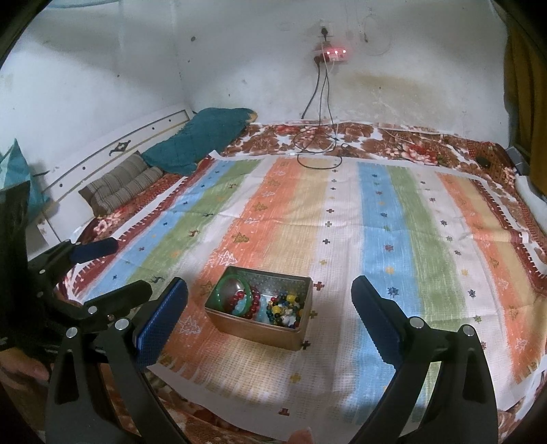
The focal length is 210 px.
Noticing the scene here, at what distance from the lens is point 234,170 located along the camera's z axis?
813 mm

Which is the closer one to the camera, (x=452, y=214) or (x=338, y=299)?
(x=338, y=299)

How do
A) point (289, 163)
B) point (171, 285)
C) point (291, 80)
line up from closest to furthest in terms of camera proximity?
point (171, 285) → point (289, 163) → point (291, 80)

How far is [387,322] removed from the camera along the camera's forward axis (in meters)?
0.072

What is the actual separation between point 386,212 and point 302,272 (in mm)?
286

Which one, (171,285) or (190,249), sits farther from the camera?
(190,249)

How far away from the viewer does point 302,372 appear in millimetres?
233

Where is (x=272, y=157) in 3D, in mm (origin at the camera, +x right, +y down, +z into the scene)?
(-3, -277, 846)

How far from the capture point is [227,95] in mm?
1105

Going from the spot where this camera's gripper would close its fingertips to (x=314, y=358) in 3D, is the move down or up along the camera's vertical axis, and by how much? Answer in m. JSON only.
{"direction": "down", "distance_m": 0.153}

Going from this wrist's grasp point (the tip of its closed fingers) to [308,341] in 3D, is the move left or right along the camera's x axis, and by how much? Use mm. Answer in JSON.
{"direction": "right", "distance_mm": 52}

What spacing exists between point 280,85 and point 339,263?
3.371 feet

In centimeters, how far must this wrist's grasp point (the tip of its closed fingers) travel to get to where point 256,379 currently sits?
20.2

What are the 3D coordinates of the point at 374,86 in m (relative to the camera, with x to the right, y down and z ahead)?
(0.510, -0.694, 0.802)

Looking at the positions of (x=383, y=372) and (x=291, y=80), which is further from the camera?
(x=291, y=80)

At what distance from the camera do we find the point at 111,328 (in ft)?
0.195

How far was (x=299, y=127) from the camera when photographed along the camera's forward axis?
3.426 ft

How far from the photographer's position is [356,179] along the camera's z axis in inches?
24.94

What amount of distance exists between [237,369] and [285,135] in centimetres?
100.9

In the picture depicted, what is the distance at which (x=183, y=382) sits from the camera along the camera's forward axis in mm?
219

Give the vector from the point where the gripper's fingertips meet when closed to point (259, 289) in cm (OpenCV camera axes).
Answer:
(-2.4, 7.6, 21.8)

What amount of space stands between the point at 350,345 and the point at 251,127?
1163 millimetres

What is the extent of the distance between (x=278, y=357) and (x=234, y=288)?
14.0 centimetres

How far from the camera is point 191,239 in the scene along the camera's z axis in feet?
1.632

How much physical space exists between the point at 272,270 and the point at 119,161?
973 mm

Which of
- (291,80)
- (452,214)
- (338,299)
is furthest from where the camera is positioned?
(291,80)

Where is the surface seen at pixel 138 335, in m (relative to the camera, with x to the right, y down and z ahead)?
(-0.052, 0.043, 0.061)
